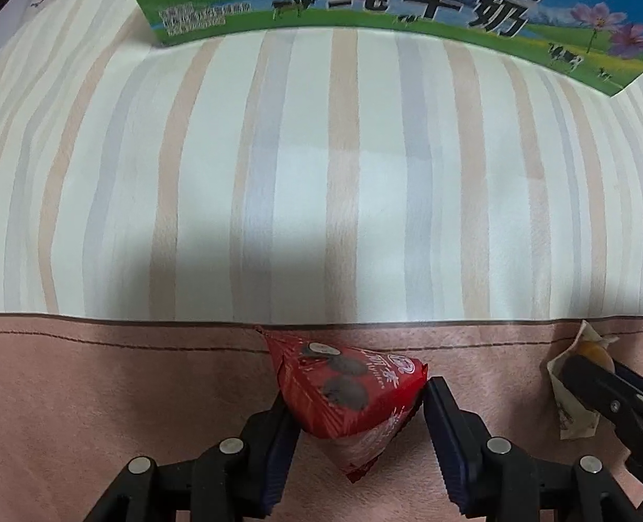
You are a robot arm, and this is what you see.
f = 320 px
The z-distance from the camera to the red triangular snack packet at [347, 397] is 8.3 centimetres.
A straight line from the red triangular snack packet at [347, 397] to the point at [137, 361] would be 11.7 centimetres long.
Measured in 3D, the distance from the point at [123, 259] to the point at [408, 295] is 14.4 centimetres.
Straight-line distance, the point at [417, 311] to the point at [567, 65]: 19.8 centimetres.
